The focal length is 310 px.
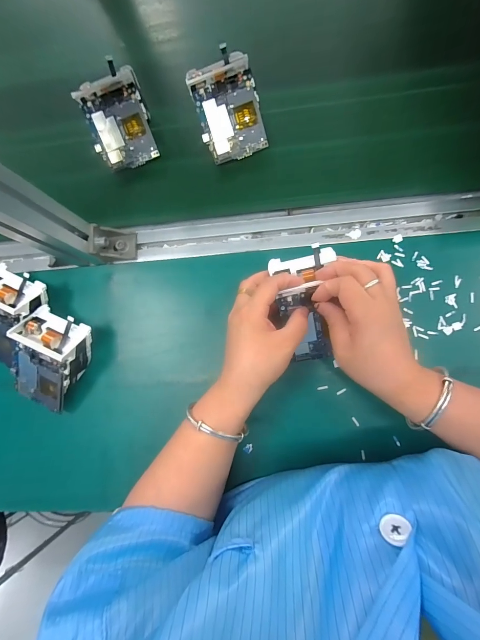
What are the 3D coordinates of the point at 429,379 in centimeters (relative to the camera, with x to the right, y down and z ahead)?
(16.2, 5.1, 26.4)

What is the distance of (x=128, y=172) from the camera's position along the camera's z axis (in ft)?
1.323

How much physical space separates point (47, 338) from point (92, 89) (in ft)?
1.010

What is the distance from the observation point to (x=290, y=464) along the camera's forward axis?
352mm

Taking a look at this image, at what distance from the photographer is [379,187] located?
0.376m

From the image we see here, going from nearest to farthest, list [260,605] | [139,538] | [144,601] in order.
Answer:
[260,605] → [144,601] → [139,538]

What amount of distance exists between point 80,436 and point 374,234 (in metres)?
0.428

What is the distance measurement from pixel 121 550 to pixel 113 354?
205mm

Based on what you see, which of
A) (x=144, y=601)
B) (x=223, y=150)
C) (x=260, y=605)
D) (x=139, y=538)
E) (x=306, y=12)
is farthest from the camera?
(x=306, y=12)

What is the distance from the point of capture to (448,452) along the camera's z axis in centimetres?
25.3

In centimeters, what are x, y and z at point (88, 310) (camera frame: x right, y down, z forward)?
(-19.2, -1.2, 38.9)

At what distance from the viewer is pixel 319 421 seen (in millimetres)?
355

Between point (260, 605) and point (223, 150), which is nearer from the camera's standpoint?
point (260, 605)

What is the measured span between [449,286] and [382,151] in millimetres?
174

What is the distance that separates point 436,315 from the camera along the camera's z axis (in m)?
0.344

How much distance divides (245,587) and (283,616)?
0.087 feet

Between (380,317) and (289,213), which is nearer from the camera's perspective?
(380,317)

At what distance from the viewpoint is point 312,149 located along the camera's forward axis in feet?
1.229

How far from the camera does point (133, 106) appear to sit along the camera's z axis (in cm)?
37.3

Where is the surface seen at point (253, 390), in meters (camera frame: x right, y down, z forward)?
(0.012, 0.063, 0.276)

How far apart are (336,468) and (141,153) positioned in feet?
1.378

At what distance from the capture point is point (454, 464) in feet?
0.781

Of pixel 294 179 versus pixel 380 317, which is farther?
pixel 294 179
